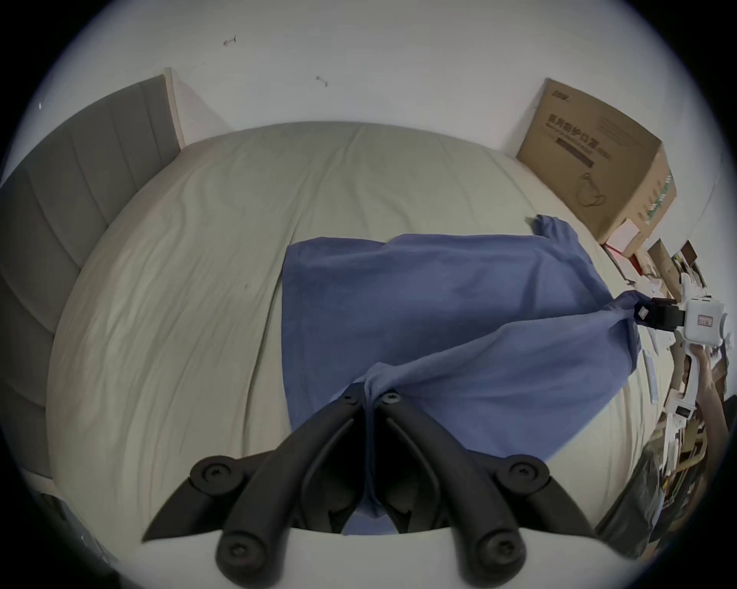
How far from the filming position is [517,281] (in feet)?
0.845

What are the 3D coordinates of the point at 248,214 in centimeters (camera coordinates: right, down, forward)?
(-17.8, -12.1, 27.8)

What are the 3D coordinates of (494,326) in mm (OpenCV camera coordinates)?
(138, 34, 213)

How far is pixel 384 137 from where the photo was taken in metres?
0.540

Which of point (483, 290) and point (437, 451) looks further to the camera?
point (483, 290)

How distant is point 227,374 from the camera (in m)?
0.159

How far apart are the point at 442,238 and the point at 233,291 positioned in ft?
0.865

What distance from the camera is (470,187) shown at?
0.410 metres

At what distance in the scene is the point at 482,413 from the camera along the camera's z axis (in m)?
0.165

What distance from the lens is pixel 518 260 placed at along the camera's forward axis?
0.280 m

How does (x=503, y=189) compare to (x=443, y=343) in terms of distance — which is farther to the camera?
(x=503, y=189)

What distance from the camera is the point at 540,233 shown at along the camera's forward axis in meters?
0.345

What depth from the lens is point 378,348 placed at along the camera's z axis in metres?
0.189

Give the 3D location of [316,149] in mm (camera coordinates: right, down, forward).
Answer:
(-124, -349, 436)

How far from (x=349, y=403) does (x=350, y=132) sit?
71.1 cm

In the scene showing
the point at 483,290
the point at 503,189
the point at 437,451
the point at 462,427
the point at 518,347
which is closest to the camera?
the point at 437,451

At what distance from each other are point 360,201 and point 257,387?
285mm

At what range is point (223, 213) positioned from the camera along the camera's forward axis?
277 millimetres

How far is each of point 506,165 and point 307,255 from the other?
2.694 ft

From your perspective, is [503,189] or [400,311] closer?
[400,311]

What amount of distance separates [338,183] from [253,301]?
25.1cm

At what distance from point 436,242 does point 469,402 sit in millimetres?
195

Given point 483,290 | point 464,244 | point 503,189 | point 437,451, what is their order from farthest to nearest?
point 503,189
point 464,244
point 483,290
point 437,451
